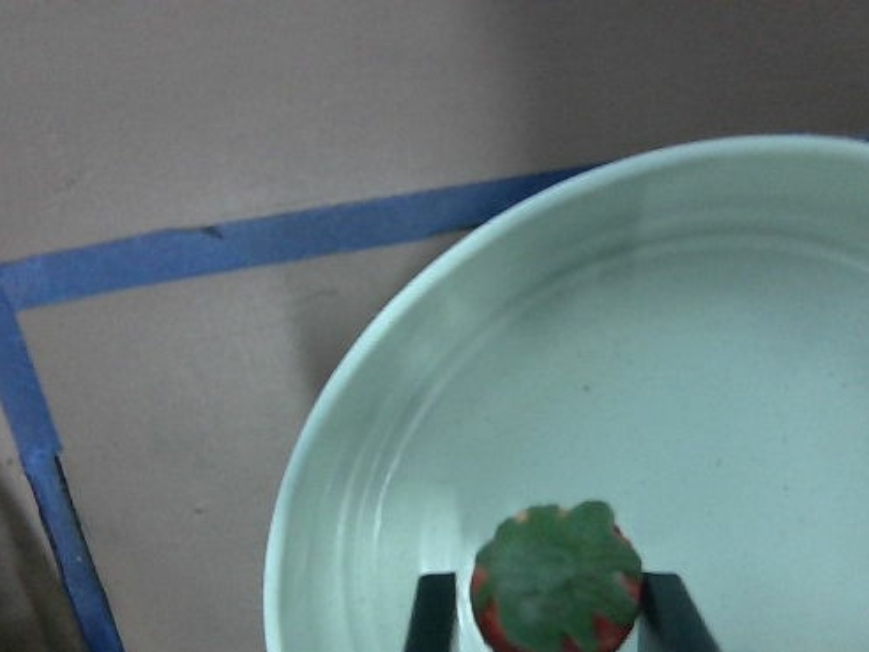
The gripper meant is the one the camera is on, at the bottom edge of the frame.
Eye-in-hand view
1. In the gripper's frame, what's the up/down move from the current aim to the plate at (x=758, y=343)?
Move 5.1 centimeters up.
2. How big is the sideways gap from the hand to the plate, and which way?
It's 4.4 centimeters right.
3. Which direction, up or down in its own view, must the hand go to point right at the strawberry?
Up, in the camera frame.
